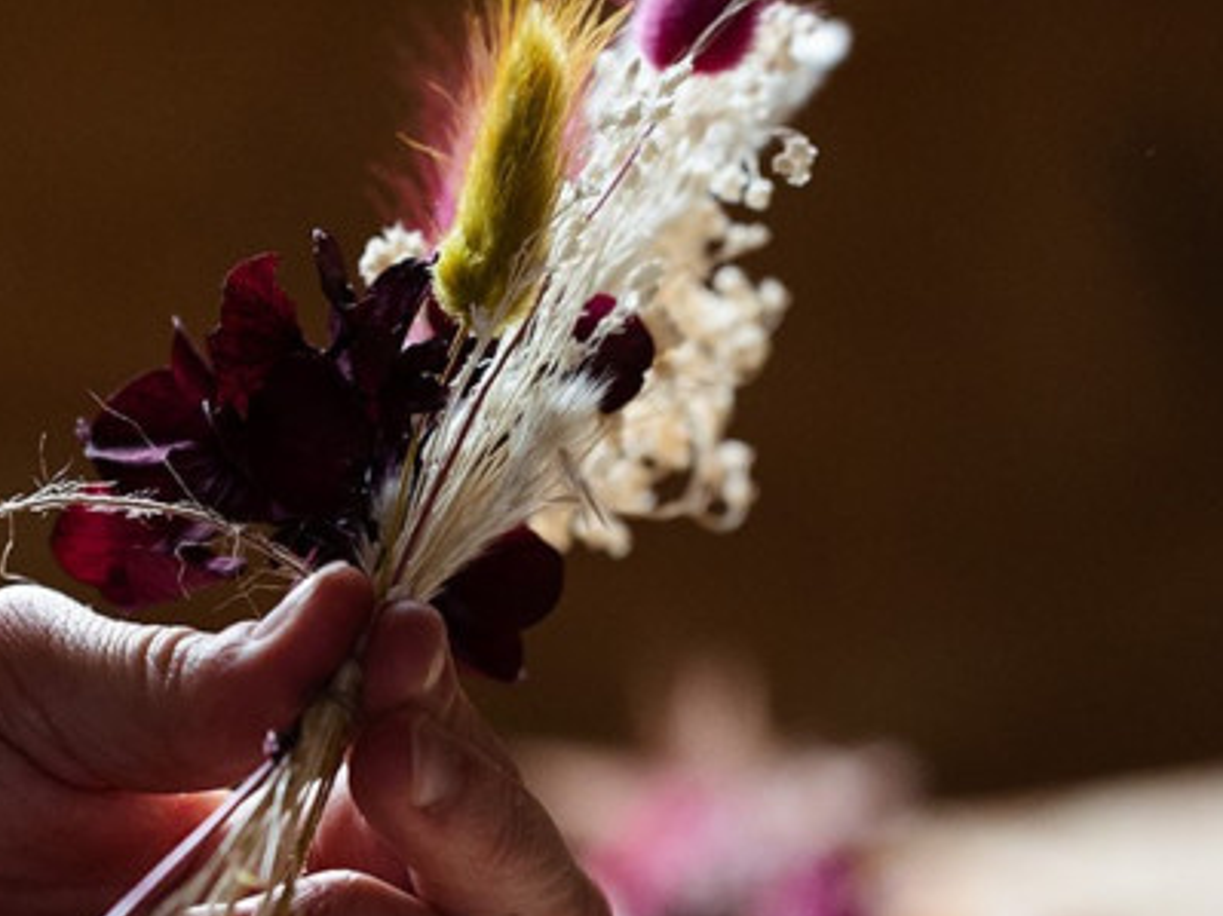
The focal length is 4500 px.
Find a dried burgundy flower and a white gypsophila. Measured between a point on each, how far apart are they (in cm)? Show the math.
Dried burgundy flower: at (298, 451), depth ≈ 48.5 cm
White gypsophila: at (645, 264), depth ≈ 48.6 cm
Gap in the image plane ≈ 4.3 cm
Depth gap = 48.6 - 48.5 = 0.1 cm
Straight-line distance = √(gap in the image plane² + depth gap²) = √(4.3² + 0.1²) = 4.3 cm
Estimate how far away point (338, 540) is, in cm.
49.2
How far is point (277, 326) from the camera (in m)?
0.483
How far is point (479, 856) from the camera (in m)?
0.481
